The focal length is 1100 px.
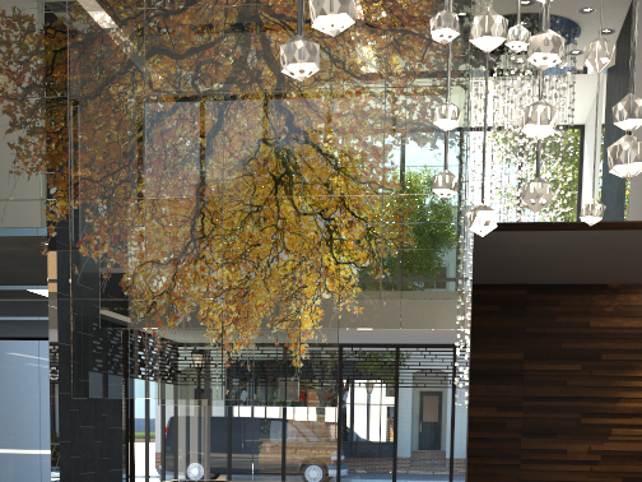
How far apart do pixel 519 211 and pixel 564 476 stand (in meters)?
3.45

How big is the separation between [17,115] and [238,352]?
1866 millimetres

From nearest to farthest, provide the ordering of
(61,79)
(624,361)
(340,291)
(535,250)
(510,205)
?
(340,291), (61,79), (510,205), (535,250), (624,361)

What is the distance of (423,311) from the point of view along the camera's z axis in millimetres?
7199

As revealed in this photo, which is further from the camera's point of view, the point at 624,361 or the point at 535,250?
the point at 624,361

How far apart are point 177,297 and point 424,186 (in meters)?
1.52

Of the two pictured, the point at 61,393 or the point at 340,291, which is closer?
the point at 340,291

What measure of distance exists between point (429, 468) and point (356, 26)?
2630mm

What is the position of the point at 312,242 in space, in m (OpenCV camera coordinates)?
(-0.05, 0.02, 6.43)

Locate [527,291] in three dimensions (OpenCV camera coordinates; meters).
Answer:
(1.83, 0.44, 10.03)

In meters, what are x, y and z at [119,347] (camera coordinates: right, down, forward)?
(-1.17, 0.60, 6.48)

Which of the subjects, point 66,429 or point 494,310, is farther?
point 494,310

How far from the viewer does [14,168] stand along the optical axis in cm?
673

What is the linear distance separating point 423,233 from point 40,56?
7.93ft

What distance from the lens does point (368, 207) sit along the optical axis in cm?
641

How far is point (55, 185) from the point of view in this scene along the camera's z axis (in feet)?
21.9

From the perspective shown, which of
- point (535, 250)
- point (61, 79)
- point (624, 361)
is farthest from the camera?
point (624, 361)

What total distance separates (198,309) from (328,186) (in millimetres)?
996

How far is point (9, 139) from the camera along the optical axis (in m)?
6.76

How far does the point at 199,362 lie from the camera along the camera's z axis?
252 inches

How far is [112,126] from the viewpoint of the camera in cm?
668

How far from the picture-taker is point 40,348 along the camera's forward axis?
17.0 meters

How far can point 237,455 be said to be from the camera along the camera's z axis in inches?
284
